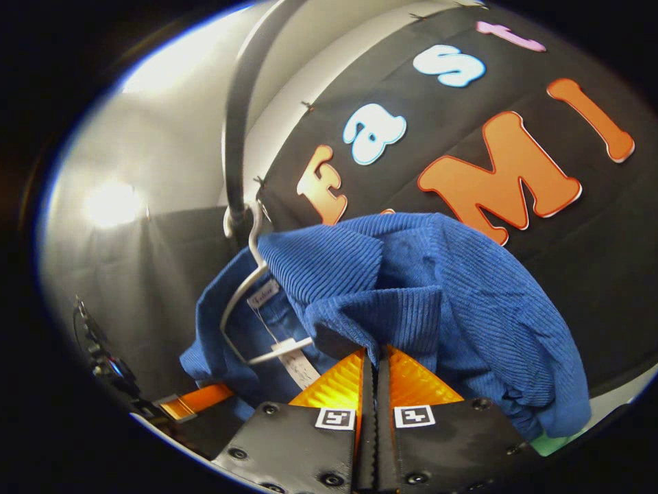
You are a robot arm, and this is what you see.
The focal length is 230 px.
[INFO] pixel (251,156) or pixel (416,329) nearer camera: pixel (416,329)
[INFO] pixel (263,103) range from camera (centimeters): 140.4
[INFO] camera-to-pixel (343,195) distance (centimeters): 76.4
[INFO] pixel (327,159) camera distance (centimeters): 80.6
